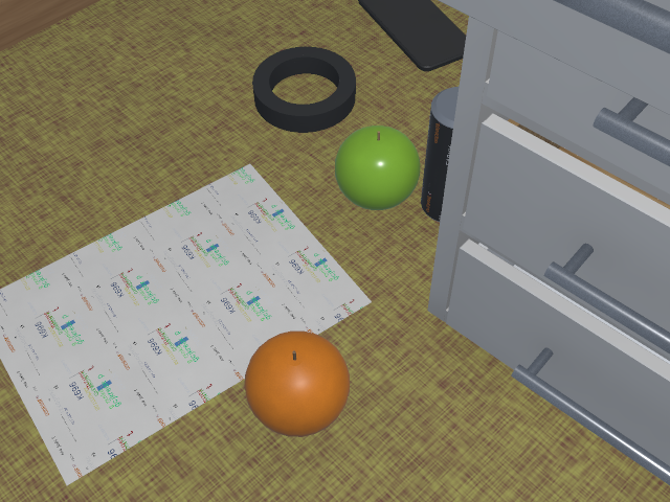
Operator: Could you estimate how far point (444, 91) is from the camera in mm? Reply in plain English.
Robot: Point (444, 91) sits 721 millimetres from the camera.
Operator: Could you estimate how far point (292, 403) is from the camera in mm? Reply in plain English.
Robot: Point (292, 403) sits 618 millimetres from the camera.
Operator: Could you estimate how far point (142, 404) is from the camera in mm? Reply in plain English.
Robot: Point (142, 404) sits 691 millimetres from the camera.
